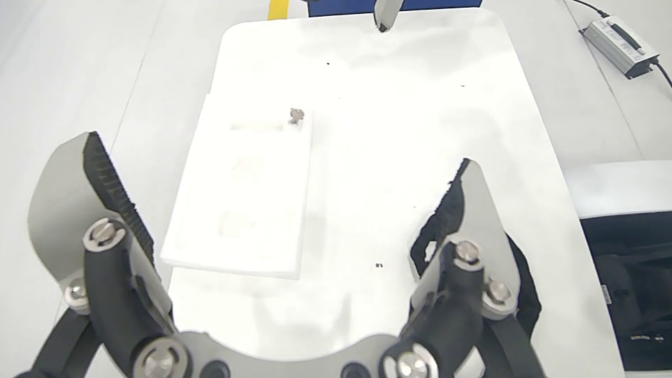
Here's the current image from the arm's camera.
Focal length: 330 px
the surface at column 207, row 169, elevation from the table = 1.3 inches.
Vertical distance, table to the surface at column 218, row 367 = 17.0 inches.
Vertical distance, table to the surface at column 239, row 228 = 1.2 inches.
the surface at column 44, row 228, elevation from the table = 16.9 inches.
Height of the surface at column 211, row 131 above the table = 1.3 inches.
